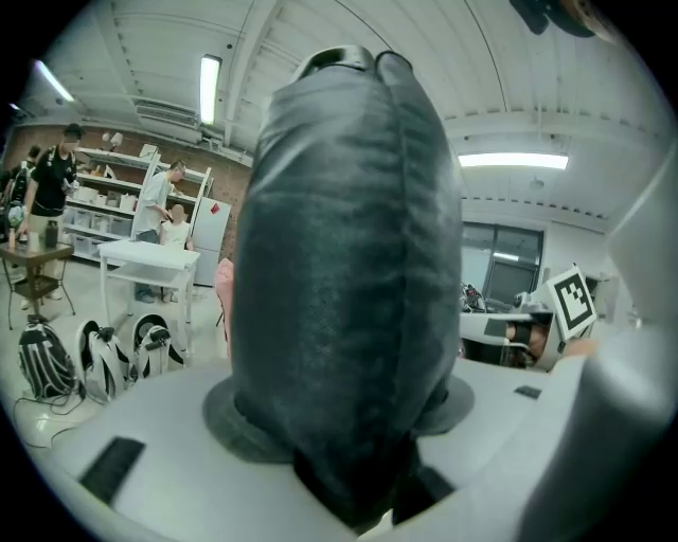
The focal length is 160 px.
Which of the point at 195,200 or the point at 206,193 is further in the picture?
the point at 206,193

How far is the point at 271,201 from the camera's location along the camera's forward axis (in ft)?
0.165

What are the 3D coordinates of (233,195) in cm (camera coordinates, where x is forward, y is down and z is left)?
(244.7, -138.0, 187.4)

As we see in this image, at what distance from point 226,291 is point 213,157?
2919 millimetres

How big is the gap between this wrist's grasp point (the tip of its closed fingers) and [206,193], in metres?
3.275

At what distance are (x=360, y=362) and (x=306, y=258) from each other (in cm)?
3.9

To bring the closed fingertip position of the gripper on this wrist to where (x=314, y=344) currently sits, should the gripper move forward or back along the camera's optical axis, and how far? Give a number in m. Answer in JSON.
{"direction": "back", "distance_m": 0.061}

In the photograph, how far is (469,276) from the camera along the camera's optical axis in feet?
8.065

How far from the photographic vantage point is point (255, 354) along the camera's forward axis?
49 millimetres

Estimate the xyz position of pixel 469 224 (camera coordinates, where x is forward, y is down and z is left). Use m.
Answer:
(2.540, -0.907, -2.603)

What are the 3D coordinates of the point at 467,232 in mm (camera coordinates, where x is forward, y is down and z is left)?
(2563, -758, -2548)

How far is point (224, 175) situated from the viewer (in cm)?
222.9

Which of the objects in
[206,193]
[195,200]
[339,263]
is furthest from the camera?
[206,193]

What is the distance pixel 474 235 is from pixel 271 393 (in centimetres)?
365.8

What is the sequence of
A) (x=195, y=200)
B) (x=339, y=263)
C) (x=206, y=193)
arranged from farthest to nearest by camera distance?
(x=206, y=193) → (x=195, y=200) → (x=339, y=263)

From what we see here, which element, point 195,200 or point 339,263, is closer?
point 339,263

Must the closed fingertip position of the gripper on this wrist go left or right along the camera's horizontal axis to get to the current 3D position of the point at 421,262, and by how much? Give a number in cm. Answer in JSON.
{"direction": "right", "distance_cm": 2.0}

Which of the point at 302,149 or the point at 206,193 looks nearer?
the point at 302,149

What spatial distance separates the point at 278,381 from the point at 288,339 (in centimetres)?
1.8

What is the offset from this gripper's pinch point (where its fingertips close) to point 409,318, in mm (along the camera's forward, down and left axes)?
(-61, -38, -16)

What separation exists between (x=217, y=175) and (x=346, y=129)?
338.9cm

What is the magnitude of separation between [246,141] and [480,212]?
4.226 meters

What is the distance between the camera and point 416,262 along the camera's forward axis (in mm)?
50

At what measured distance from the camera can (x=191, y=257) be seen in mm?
1033

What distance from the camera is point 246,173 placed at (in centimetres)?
245.9

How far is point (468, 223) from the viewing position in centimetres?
255.3

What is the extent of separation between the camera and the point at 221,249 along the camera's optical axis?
2.544m
